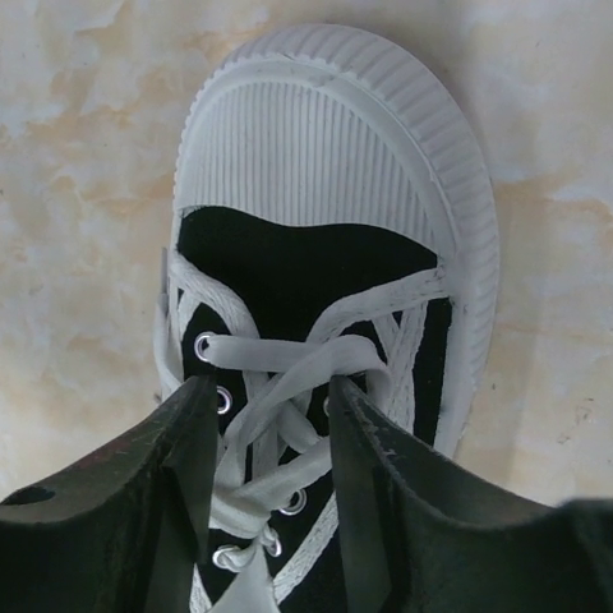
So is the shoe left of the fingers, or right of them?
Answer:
right
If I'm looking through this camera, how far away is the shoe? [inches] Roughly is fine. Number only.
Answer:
6
